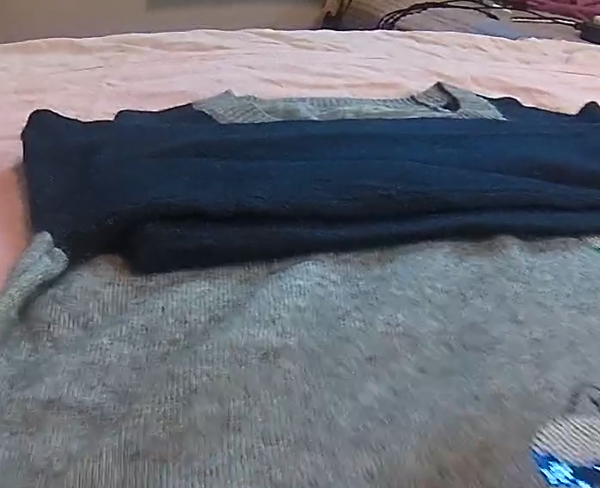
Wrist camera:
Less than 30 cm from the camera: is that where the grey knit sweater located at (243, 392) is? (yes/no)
Yes.
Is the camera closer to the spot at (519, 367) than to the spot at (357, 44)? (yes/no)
Yes.
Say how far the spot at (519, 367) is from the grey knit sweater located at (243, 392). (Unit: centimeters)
Approximately 9.0 cm.
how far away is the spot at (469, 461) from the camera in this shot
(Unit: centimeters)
Approximately 16.1 cm.
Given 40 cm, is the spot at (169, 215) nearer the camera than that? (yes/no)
Yes.
